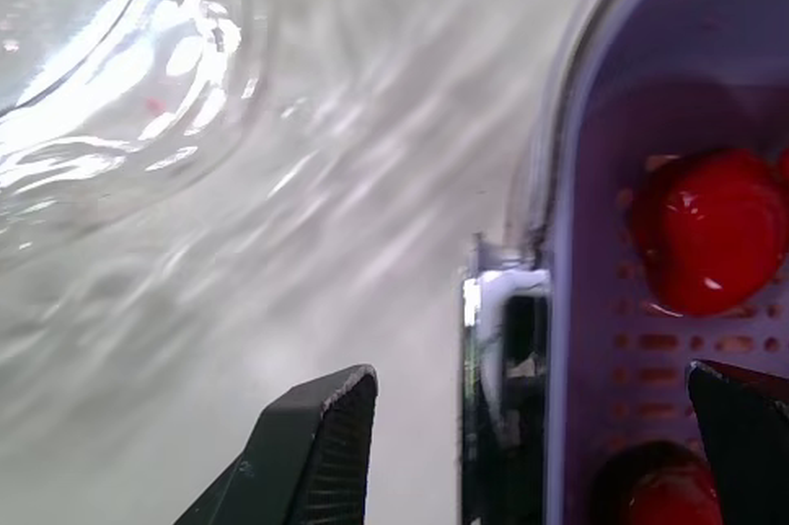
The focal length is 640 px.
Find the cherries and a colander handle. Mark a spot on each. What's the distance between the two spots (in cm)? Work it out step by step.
Cherries: at (714, 225), depth ≈ 12.2 cm
Colander handle: at (501, 429), depth ≈ 8.2 cm
Offset across the image ≈ 5.3 cm
Depth offset = 12.2 - 8.2 = 4.0 cm
Straight-line distance = √(offset across the image² + depth offset²) = √(5.3² + 4.0²) = 6.6 cm
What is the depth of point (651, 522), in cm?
12.6
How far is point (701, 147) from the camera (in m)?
0.138
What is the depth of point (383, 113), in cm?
14.8
